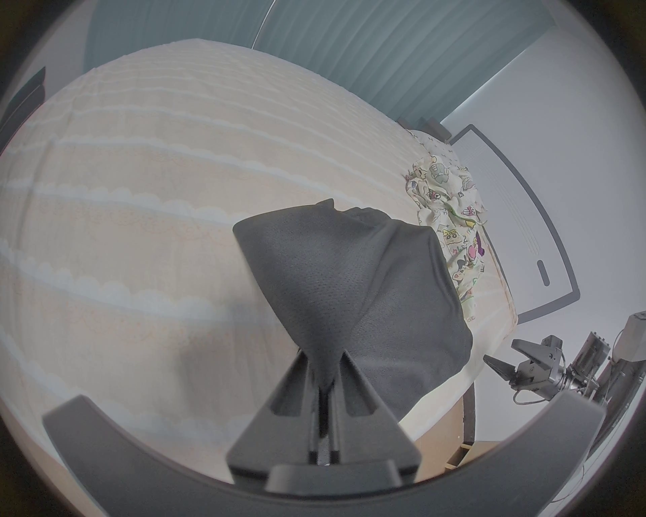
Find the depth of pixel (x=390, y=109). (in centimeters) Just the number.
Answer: 118.3
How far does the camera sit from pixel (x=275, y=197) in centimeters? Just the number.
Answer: 16.8
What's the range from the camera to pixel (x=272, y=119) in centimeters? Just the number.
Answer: 23.2
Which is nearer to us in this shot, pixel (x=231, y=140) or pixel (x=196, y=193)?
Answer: pixel (x=196, y=193)
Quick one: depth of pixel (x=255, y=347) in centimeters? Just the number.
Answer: 10.5
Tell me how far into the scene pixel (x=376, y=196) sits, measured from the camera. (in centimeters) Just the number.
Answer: 27.7
